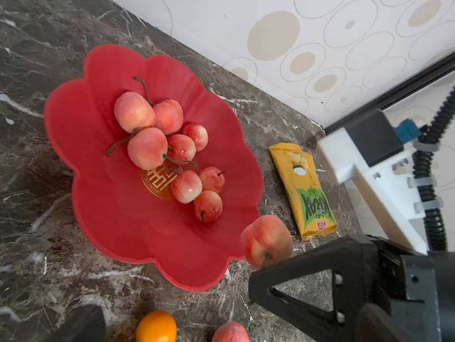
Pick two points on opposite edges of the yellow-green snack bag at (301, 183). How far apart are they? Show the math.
Physical span ≈ 18.6 cm
Endpoints: (287, 143), (320, 235)
Apparent span = √((320 − 287)² + (235 − 143)²) = 98 px
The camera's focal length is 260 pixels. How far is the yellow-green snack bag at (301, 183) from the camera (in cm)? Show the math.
Distance = focal length × physical span ÷ apparent span = 260 × 18.6 ÷ 98 = 49.3 cm
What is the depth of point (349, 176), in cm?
17.8
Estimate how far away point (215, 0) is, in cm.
42.8
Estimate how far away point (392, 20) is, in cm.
53.7
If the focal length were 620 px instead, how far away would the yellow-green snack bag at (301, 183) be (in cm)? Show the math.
Distance = focal length × physical span ÷ apparent span = 620 × 18.6 ÷ 98 = 117.7 cm
